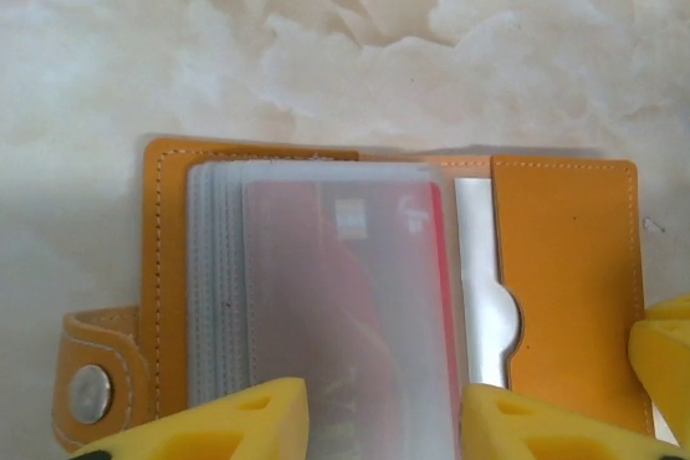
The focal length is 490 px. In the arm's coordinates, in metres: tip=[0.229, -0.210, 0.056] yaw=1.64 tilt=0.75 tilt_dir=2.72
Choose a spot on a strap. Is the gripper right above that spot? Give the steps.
Strap: pixel (97, 337)
Spot straight below the gripper: (334, 386)
Error right in the image ≈ -0.054 m
Error up in the image ≈ 0.012 m
Image right, in the arm's axes = (cos(yaw), sin(yaw)) = (cos(1.64), sin(1.64)) = (-0.069, 0.998)
Image up, in the arm's axes = (-sin(yaw), cos(yaw)) = (-0.998, -0.069)
Move = error right × image right + error up × image up = -0.054 × (-0.069, 0.998) + 0.012 × (-0.998, -0.069) = (-0.008, -0.055) m
Goal = tip + move = (0.229, -0.210) + (-0.008, -0.055) = (0.221, -0.265) m
Length of the move = √((-0.008)² + (-0.055)²) = 0.056 m
Lined up (within 0.02 m)? 0.056 ≥ 0.02, so no
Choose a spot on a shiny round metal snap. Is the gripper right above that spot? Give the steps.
Shiny round metal snap: pixel (88, 389)
Spot straight below the gripper: (334, 386)
Error right in the image ≈ -0.055 m
Error up in the image ≈ 0.000 m
Image right, in the arm's axes = (cos(yaw), sin(yaw)) = (cos(1.64), sin(1.64)) = (-0.069, 0.998)
Image up, in the arm's axes = (-sin(yaw), cos(yaw)) = (-0.998, -0.069)
Move = error right × image right + error up × image up = -0.055 × (-0.069, 0.998) + 0.000 × (-0.998, -0.069) = (0.004, -0.055) m
Goal = tip + move = (0.229, -0.210) + (0.004, -0.055) = (0.233, -0.265) m
Length of the move = √(0.004² + (-0.055)²) = 0.055 m
Lined up (within 0.02 m)? 0.055 ≥ 0.02, so no
